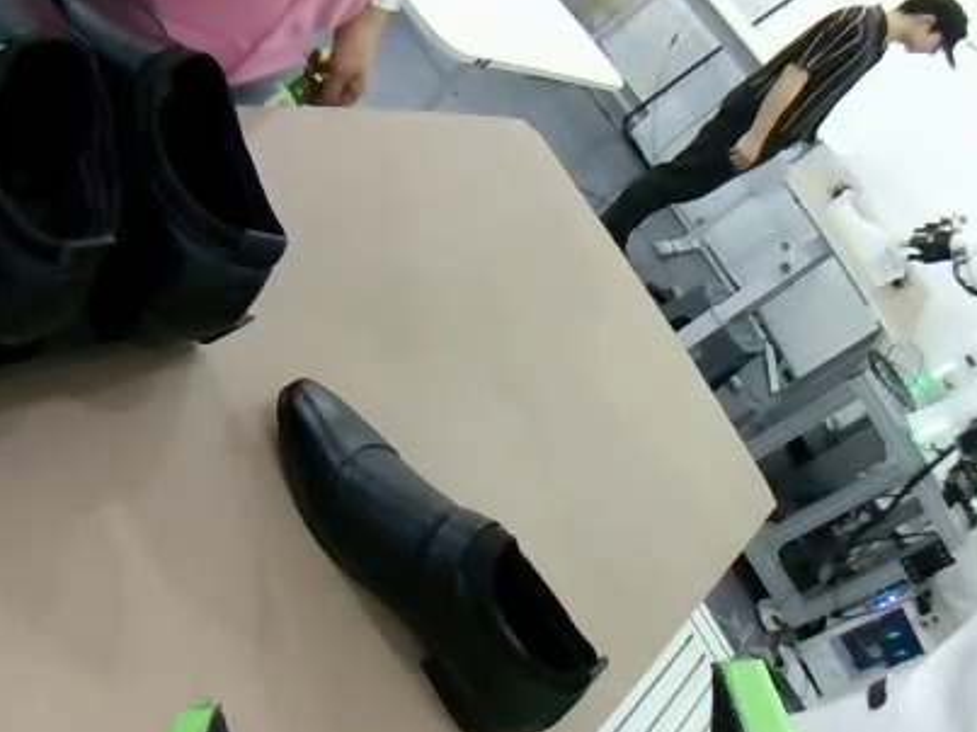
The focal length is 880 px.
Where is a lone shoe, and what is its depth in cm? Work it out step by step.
Pixel: (437, 568)
Endpoints: (296, 382), (554, 722)
Apparent span = √((554 − 296)² + (722 − 382)²) = 427 px
Physical span ≈ 27.0 cm
Distance = focal length × physical span / apparent span = 880 × 27.0 / 427 = 55.6 cm
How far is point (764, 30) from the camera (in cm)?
379.6
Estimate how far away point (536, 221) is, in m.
0.979
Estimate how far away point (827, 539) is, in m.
2.780
